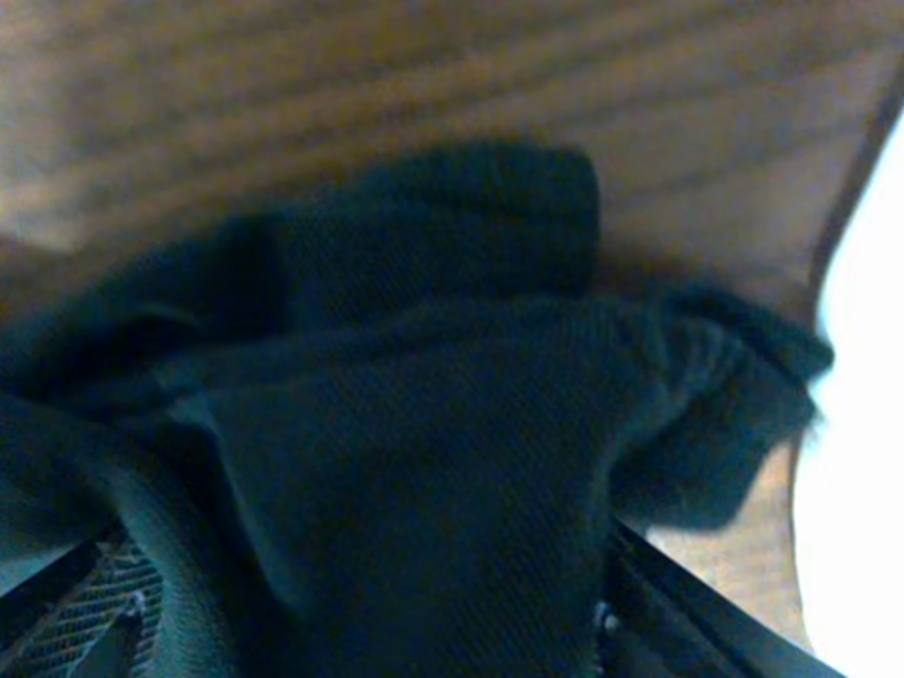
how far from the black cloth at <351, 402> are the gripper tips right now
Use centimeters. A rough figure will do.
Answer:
3 centimeters
